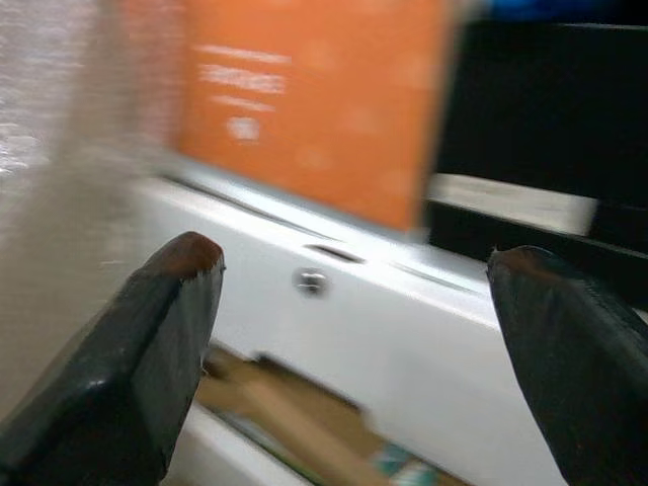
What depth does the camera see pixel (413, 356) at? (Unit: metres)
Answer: Looks like 0.238 m.
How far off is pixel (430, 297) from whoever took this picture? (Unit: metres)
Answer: The depth is 0.220 m.
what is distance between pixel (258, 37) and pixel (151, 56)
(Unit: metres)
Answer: approx 0.087 m
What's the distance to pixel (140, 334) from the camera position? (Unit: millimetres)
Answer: Depth: 58 mm.
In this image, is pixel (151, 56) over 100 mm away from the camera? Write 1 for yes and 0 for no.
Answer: 1
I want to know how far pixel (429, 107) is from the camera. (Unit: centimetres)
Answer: 19.6 cm.
